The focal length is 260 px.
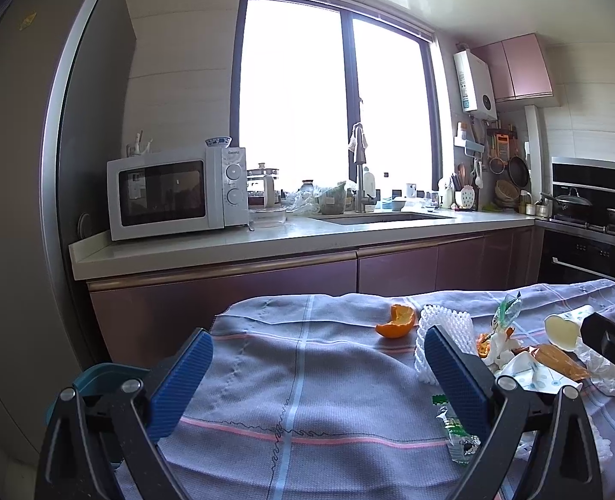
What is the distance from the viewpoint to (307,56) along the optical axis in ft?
3.94

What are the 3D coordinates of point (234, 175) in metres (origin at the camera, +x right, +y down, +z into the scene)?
(-0.218, -0.223, 0.748)

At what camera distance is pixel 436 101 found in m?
1.55

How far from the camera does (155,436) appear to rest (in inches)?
2.13

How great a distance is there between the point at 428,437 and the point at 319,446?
0.09 meters

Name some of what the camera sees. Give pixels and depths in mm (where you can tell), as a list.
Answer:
- stove (594, 218)
- microwave (174, 196): 685 mm
- kitchen counter (273, 244): 613 mm
- foam net (457, 325)
- fridge (16, 192)
- orange peel (397, 321)

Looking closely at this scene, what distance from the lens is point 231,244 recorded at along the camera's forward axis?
579 mm

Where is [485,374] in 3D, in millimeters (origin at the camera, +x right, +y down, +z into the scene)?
(59, 42, 66)

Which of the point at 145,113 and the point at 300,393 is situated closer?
the point at 300,393

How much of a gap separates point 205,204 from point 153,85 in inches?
28.71

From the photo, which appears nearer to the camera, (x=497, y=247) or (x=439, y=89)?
(x=497, y=247)

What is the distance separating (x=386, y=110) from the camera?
4.774 feet

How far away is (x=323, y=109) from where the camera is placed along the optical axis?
129.7cm

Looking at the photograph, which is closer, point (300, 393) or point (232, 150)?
point (300, 393)

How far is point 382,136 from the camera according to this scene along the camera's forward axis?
1478mm

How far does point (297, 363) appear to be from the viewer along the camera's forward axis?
0.897 feet

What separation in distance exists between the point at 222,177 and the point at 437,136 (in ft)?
5.27

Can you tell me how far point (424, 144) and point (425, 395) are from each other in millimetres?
1811
